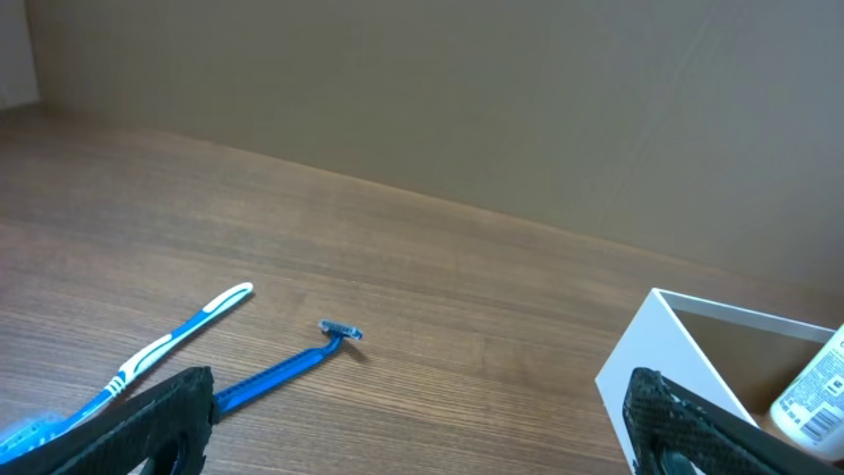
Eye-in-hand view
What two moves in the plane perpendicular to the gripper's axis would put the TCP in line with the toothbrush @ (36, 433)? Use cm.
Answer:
Left 19.9 centimeters, down 11.5 centimeters.
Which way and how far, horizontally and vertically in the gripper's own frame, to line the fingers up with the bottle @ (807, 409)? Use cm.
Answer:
Right 29.0 centimeters, down 18.3 centimeters.
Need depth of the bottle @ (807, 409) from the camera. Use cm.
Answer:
31.8 centimeters.
